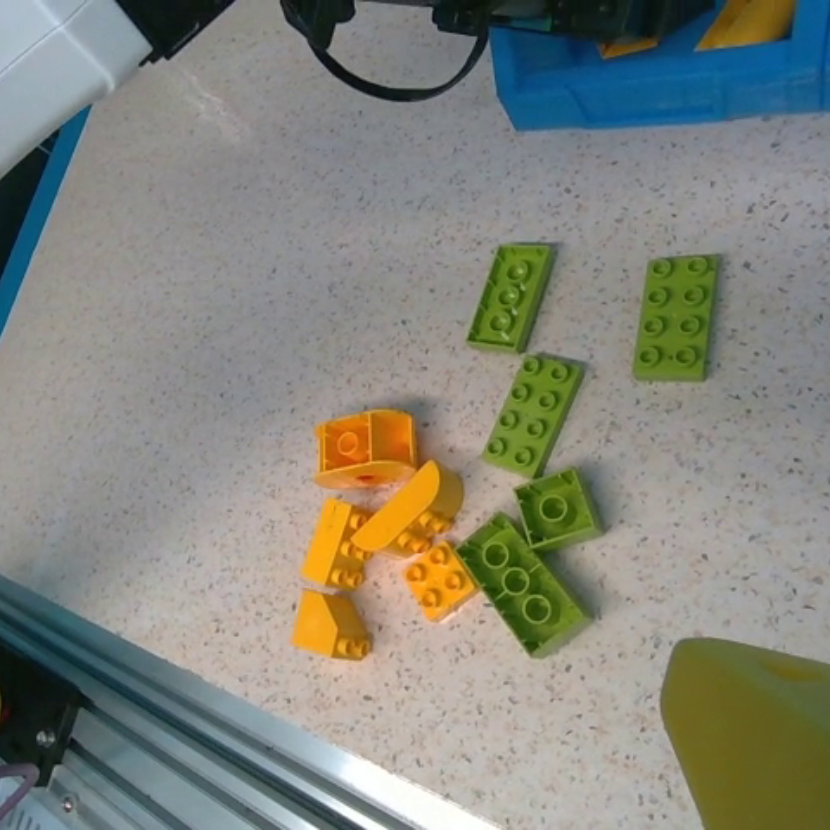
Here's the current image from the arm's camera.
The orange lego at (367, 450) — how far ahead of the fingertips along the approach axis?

10.5 inches

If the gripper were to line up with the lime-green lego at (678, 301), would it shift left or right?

right

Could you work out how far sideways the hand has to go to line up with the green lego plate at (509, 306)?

right: 4.2 inches

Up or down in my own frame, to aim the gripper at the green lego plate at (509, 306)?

down

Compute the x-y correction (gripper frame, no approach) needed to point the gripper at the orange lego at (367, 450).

right: 1.0 inches and down: 4.4 inches

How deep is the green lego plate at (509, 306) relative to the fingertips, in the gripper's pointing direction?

12.0 inches

